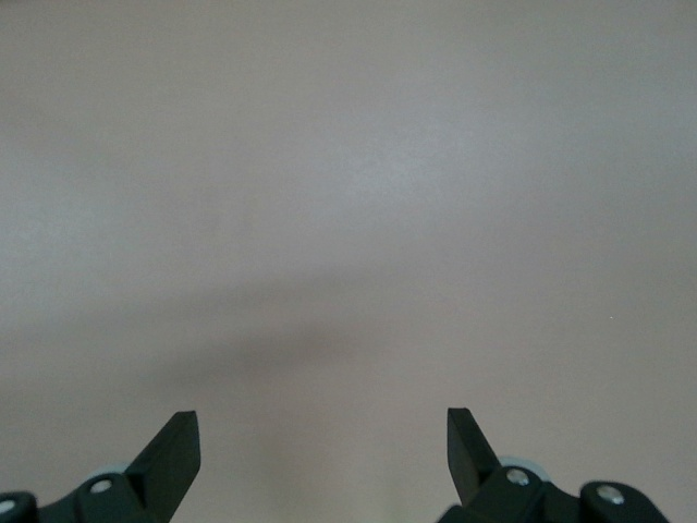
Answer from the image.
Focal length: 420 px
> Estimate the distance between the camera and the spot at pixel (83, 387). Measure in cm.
65cm.
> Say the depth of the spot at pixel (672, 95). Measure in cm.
61cm.
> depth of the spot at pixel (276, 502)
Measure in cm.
67cm.
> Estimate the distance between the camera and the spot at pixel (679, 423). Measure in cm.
66cm.
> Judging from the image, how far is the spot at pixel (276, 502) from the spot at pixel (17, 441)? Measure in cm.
41cm.
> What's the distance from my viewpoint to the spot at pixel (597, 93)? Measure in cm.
61cm.
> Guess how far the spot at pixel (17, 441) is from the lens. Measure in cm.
65cm.
